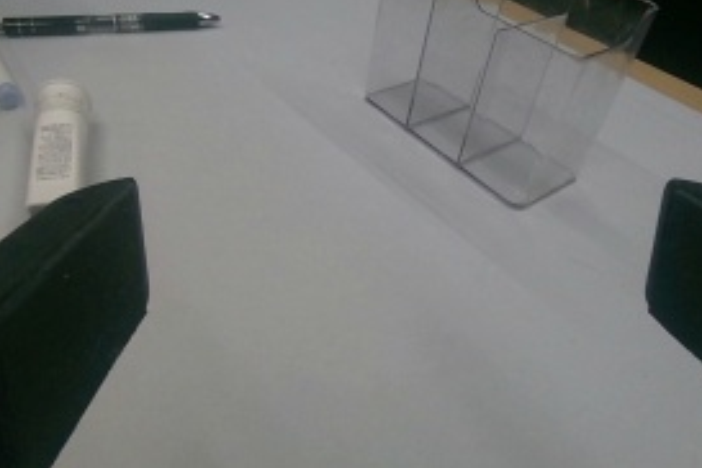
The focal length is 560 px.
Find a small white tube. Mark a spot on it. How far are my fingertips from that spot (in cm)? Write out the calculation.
Where the fingertips would meet: pixel (380, 207), depth ≈ 11.2 cm
Small white tube: pixel (57, 158), depth ≈ 23.5 cm
Forward = object depth - fingertip depth = 23.5 - 11.2 = 12.3 cm
Right of the fingertips ≈ -12.6 cm
Down from the fingertips ≈ -1.2 cm
Total distance = √(forward² + right² + down²) = √(12.3² + (-12.6)² + (-1.2)²) = 17.6 cm
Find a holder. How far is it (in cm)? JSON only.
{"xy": [507, 37], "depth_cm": 25.5}
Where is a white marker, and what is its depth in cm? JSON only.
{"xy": [1, 93], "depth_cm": 29.0}
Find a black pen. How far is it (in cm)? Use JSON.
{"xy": [135, 21], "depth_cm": 38.5}
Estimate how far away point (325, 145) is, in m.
0.308
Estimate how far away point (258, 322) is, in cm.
20.8
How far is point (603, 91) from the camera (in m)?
0.263
